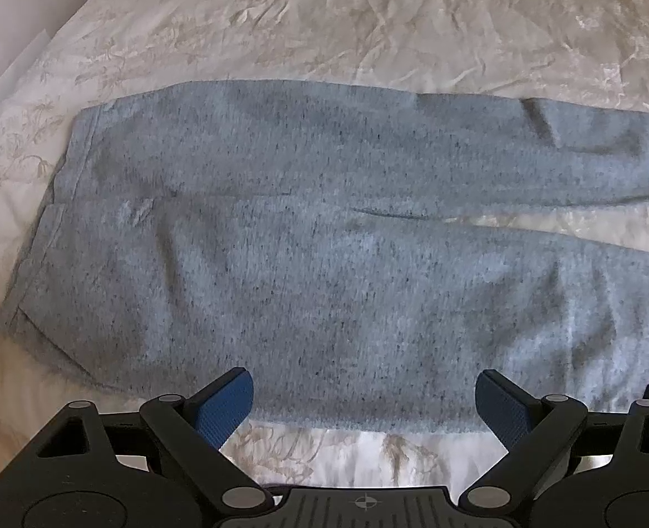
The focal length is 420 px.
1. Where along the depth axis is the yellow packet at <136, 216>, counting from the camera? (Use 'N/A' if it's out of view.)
N/A
2. Along the viewing direction, how far away is the white patterned bedspread at <397, 8>? (Use 'N/A' if it's out of view.)
about 52.8cm
